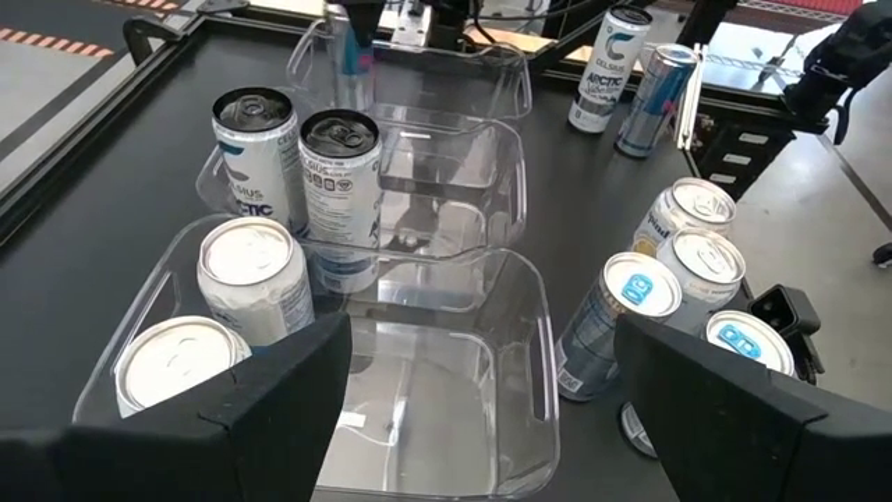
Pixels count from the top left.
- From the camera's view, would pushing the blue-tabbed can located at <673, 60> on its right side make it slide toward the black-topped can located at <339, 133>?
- yes
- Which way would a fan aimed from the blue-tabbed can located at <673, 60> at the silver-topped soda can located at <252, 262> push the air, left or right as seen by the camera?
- left
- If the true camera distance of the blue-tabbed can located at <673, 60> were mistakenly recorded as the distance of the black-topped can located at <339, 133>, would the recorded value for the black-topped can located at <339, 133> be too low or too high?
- too high
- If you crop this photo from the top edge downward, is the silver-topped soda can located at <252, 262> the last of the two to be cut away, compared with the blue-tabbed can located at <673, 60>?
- yes
